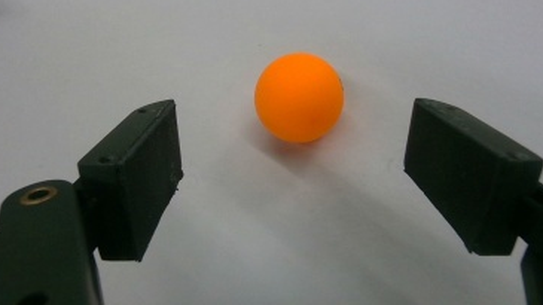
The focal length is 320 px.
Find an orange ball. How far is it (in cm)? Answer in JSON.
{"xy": [298, 97], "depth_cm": 13.2}
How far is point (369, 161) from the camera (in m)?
0.14
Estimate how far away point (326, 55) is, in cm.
18.1
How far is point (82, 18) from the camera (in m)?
0.24
